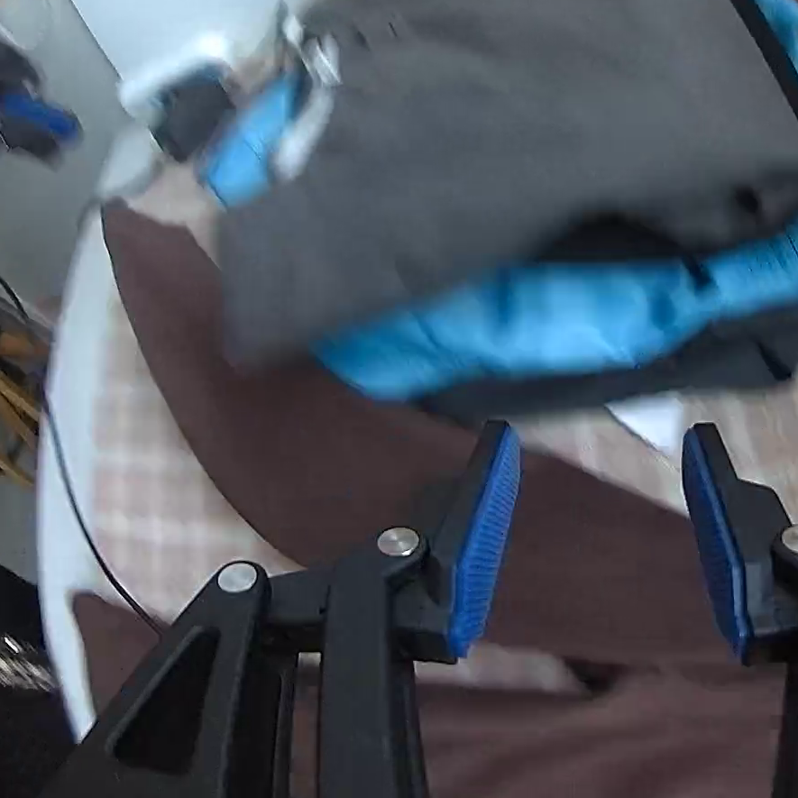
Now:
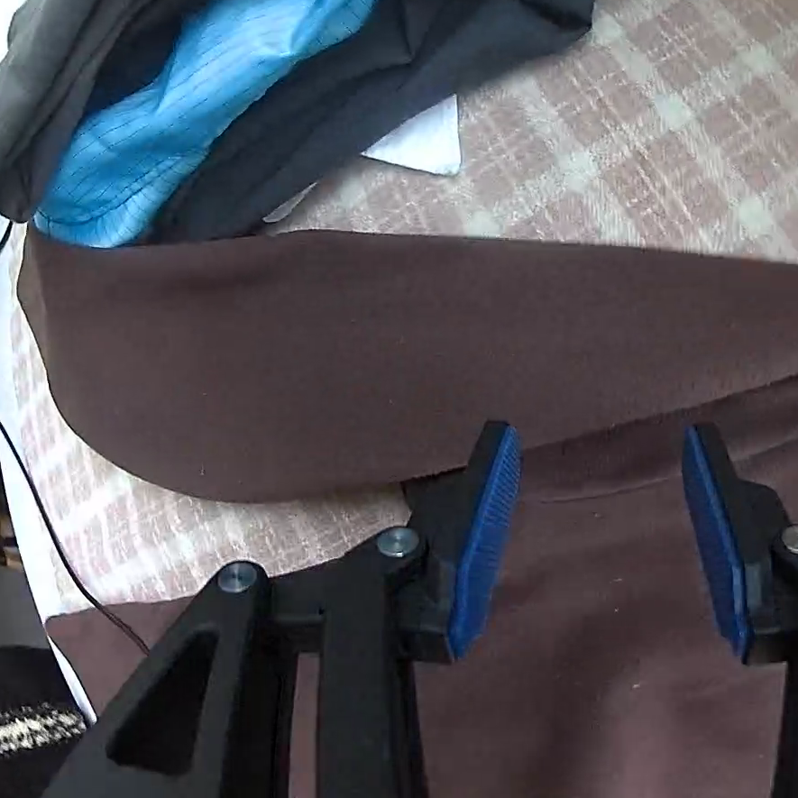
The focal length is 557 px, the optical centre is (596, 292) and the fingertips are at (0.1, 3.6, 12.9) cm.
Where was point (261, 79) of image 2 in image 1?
[591, 362]
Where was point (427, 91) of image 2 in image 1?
[667, 383]
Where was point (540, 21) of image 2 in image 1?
[765, 369]
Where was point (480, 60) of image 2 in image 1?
[712, 377]
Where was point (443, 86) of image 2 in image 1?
[678, 383]
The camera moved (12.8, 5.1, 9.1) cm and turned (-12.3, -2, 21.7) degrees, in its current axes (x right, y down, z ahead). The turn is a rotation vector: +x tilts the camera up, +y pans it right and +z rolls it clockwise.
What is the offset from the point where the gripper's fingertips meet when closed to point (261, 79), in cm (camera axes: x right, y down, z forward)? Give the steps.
Match in image 1: (591, 362)
Lens distortion: too large to triangulate
Estimated depth ≈ 16.2 cm
Right of the camera ≈ -11.9 cm
Down from the camera ≈ -7.6 cm
Offset = (right, down, depth) − fingertips = (-11.9, -7.6, 16.2) − (0.1, 3.6, 12.9) = (-12.0, -11.2, 3.3) cm
Would closing now pinch that exact spot? no
